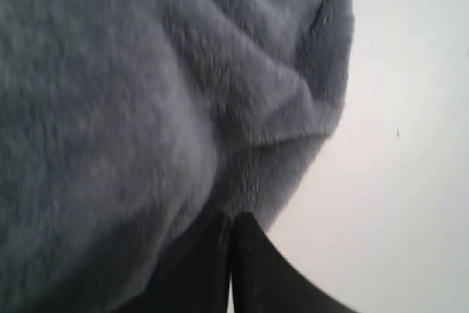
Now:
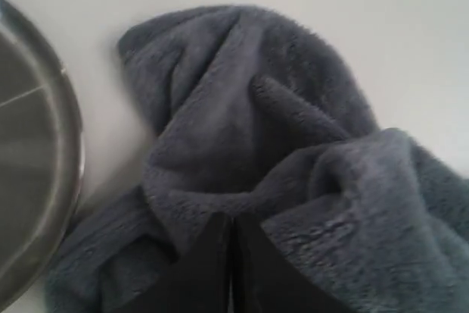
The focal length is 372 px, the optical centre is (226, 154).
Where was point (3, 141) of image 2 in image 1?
out of view
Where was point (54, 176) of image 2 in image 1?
out of view
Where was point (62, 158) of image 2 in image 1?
out of view
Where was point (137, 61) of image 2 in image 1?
out of view
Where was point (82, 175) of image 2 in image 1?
out of view
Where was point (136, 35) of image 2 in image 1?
out of view
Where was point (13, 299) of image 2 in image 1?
out of view
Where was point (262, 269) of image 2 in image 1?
on the gripper
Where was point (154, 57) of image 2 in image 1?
out of view
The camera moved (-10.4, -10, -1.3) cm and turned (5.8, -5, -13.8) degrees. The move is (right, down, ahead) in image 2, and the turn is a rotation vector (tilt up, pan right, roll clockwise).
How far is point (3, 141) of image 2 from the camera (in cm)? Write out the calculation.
In image 1: out of view, so can't triangulate
Depth ≈ 25.0 cm
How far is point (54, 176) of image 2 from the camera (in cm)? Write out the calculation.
In image 1: out of view, so can't triangulate
Depth ≈ 24.9 cm
